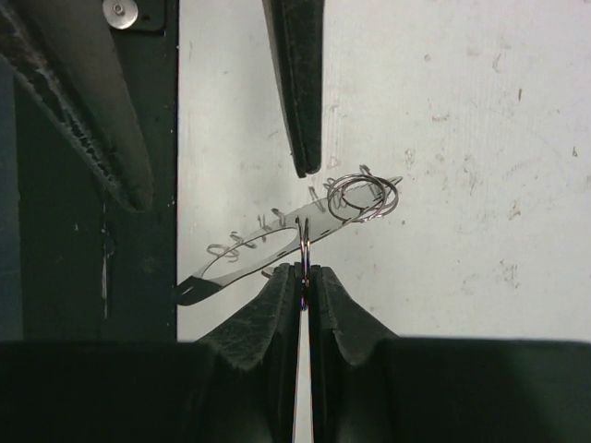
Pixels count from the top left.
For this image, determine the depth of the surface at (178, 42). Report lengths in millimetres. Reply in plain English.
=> The surface at (178, 42) sits about 364 mm away.
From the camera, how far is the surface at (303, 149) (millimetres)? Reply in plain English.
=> Looks like 97 mm.
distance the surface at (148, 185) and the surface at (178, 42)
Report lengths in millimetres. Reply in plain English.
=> I'd say 312 mm.
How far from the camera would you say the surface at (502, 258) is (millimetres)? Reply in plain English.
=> It's 427 mm away.
